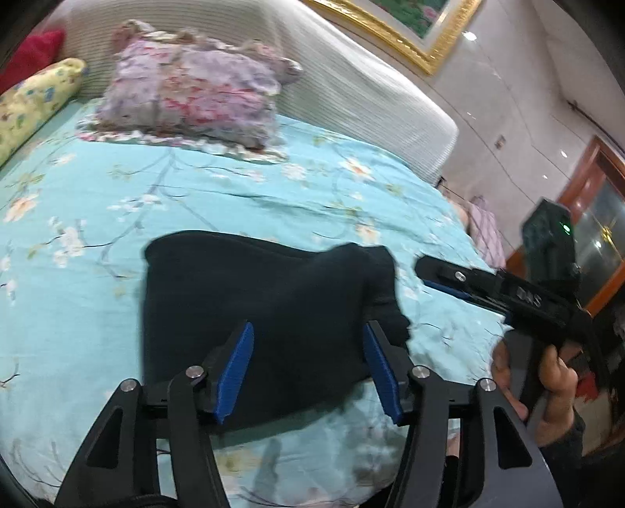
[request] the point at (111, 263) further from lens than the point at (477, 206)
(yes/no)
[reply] no
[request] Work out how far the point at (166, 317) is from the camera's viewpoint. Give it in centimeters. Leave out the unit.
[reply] 14.3
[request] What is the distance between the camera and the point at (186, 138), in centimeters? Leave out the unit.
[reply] 37.1
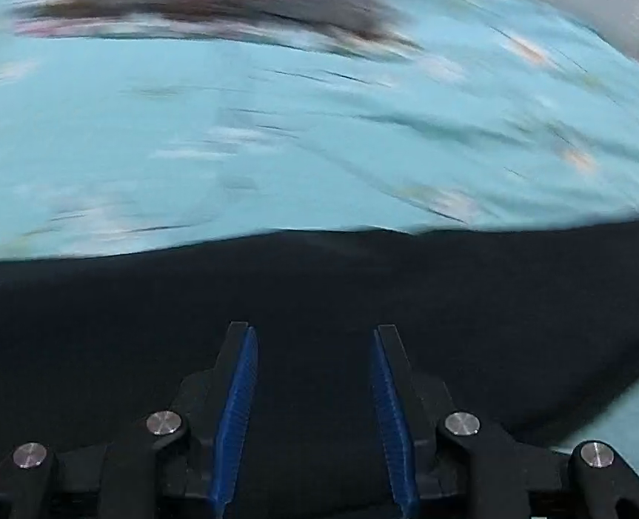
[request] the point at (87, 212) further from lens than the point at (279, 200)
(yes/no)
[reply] no
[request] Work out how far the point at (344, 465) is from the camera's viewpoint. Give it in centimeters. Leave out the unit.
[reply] 19.1
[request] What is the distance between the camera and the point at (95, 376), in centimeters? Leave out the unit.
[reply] 17.9
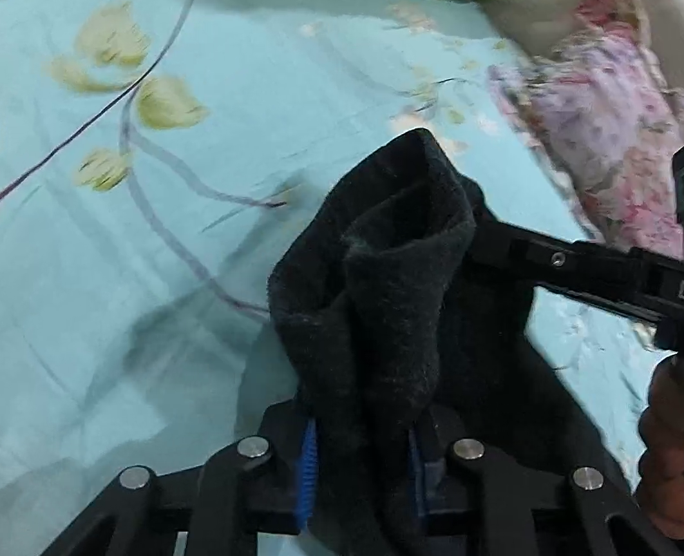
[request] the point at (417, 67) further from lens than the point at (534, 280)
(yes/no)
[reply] yes
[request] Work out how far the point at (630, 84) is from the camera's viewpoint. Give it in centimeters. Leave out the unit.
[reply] 36.2
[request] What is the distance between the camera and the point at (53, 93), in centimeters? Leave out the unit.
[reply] 11.2
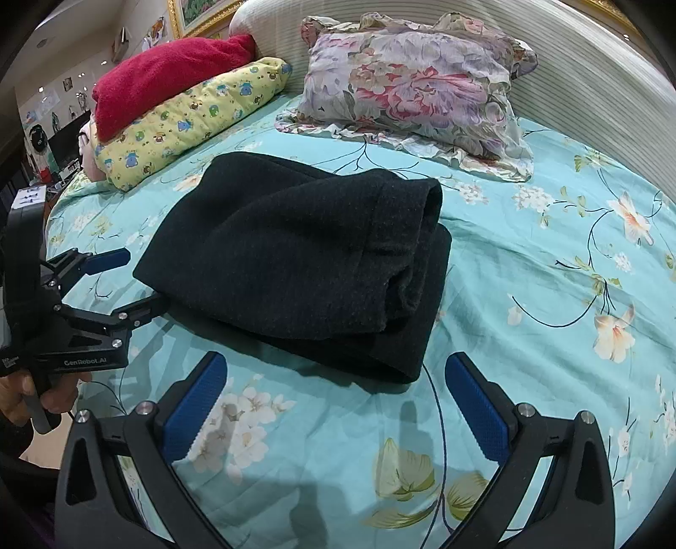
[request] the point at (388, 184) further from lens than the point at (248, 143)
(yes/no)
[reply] no
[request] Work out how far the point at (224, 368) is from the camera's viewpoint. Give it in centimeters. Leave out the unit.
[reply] 11.3
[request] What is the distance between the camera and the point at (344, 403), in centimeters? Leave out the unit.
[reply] 15.3
